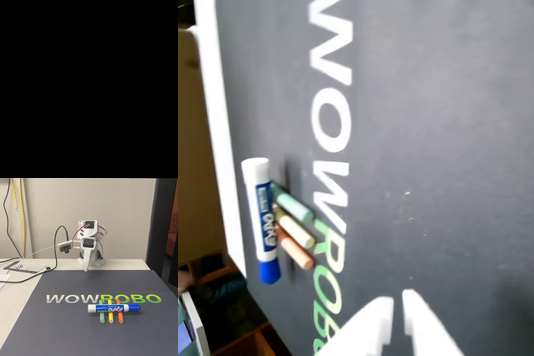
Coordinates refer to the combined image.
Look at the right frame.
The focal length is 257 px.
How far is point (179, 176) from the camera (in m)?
0.427
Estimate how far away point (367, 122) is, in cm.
13.8
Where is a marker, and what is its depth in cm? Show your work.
Location: (261, 219)
Opposite edges: (252, 222), (274, 219)
Apparent span = √((274 − 252)² + (222 − 219)²) = 22 px
Actual span ≈ 1.8 cm
Distance = focal length × actual span ÷ apparent span = 257 × 1.8 ÷ 22 = 21.0 cm
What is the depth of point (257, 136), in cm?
24.3
